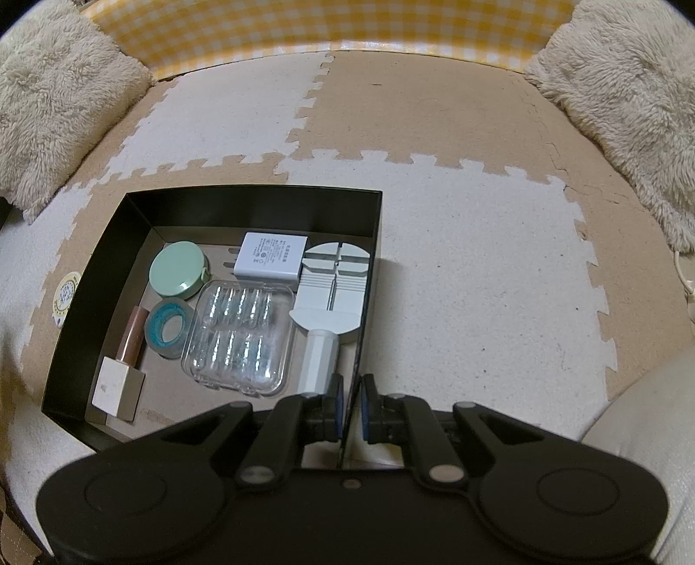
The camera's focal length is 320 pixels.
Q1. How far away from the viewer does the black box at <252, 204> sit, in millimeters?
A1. 200mm

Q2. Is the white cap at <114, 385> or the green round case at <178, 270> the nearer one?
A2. the white cap

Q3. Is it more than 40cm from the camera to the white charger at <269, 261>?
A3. no

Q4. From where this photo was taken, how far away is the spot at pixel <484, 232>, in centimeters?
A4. 24.0cm

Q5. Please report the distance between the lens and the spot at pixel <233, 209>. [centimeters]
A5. 20.6cm

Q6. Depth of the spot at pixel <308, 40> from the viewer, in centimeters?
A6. 39.5cm

